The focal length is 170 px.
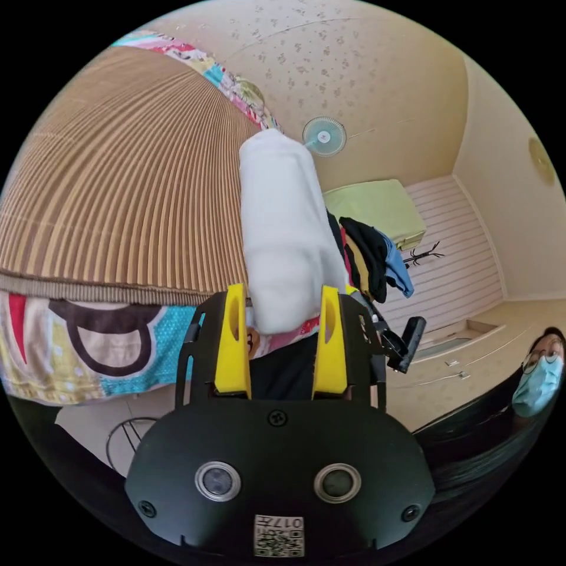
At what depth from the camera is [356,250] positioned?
2.104 ft

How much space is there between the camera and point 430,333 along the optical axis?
1.76m

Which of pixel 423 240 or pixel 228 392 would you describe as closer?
pixel 228 392

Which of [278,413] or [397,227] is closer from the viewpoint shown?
[278,413]

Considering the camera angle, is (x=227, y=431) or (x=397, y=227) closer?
(x=227, y=431)

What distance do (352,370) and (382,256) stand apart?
63.2 centimetres

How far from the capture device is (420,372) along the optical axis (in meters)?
0.98

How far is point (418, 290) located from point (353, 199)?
1.51m

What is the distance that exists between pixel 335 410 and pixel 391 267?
65.3cm

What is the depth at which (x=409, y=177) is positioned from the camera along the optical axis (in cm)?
167.0

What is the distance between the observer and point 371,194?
1.80 metres

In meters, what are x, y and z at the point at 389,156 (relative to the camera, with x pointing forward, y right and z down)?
(1.374, 1.236, -1.579)

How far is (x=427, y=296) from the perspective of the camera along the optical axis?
178.7 cm

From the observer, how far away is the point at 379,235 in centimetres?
60.7

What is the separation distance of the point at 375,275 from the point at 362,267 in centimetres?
6.3

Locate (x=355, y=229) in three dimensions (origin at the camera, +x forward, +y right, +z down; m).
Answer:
(0.673, 0.308, -0.262)

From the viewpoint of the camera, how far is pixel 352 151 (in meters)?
1.37

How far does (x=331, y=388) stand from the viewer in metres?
0.06

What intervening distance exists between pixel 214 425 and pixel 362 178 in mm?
2520

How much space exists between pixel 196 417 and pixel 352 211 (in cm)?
225.7

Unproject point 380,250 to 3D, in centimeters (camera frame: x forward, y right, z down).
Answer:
(58.1, 37.0, -15.1)
